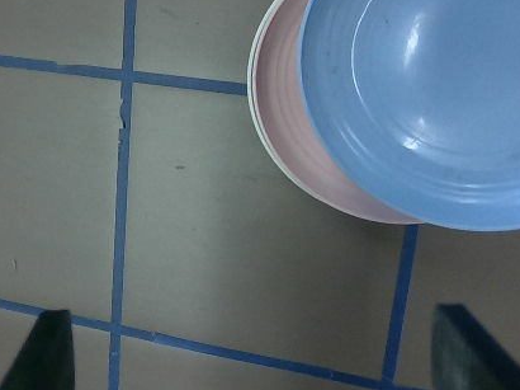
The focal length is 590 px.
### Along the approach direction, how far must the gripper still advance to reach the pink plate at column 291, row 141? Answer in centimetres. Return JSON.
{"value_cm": 29.4}

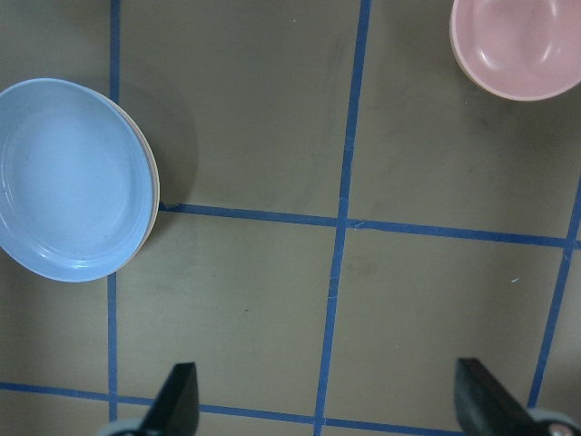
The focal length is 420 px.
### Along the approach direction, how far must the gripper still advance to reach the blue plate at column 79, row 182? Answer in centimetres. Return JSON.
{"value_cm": 29.5}

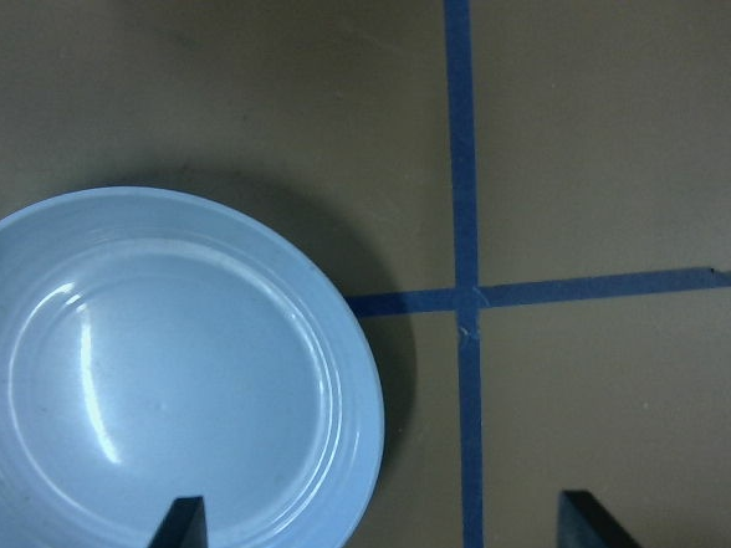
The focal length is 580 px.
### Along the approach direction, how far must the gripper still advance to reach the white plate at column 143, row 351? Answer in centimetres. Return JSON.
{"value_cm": 9.4}

